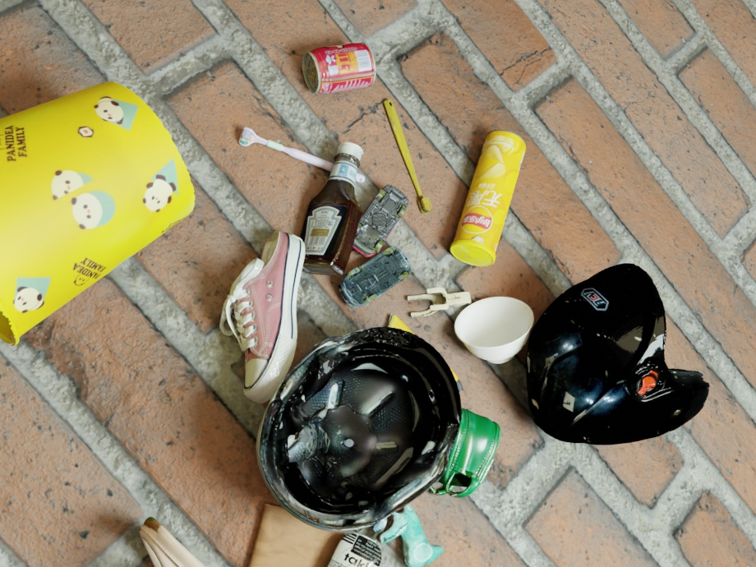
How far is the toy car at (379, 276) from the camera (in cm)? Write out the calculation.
Edges: (342, 298), (405, 256)
Real span parallel to the image plane ≈ 11.0 cm
Span in pixels = √((405 - 342)² + (298 - 256)²) = 76 px
Focal length ≈ 750 px
Distance = focal length × real span / span in pixels = 750 × 11.0 / 76 = 108.6 cm
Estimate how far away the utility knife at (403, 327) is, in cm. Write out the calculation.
Edges: (387, 319), (462, 385)
Real span parallel to the image plane ≈ 14.7 cm
Span in pixels = √((462 - 387)² + (385 - 319)²) = 100 px
Distance = focal length × real span / span in pixels = 750 × 14.7 / 100 = 110.2 cm
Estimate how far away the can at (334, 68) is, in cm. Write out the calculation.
Edges: (302, 73), (374, 63)
Real span parallel to the image plane ≈ 10.8 cm
Span in pixels = √((374 - 302)² + (73 - 63)²) = 73 px
Distance = focal length × real span / span in pixels = 750 × 10.8 / 73 = 111.0 cm
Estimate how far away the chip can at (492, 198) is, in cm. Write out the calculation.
Edges: (511, 132), (469, 264)
Real span parallel to the image plane ≈ 21.8 cm
Span in pixels = √((511 - 469)² + (264 - 132)²) = 139 px
Distance = focal length × real span / span in pixels = 750 × 21.8 / 139 = 117.6 cm
